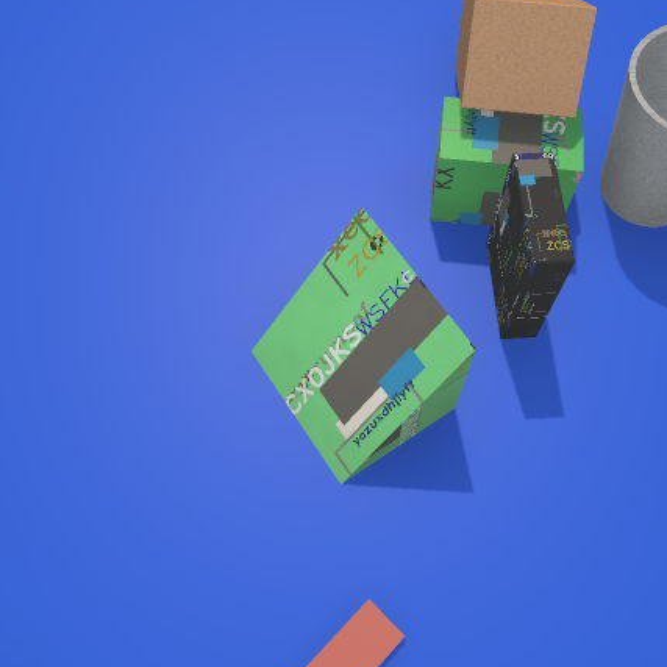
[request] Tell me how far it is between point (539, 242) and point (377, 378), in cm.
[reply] 9.0
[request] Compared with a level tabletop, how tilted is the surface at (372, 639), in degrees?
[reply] 0
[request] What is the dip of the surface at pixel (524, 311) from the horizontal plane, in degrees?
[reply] 90
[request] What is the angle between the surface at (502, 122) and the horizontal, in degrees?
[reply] 0
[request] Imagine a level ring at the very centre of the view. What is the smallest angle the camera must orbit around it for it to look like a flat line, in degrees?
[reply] 66
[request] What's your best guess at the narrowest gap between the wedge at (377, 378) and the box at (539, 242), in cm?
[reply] 4.0
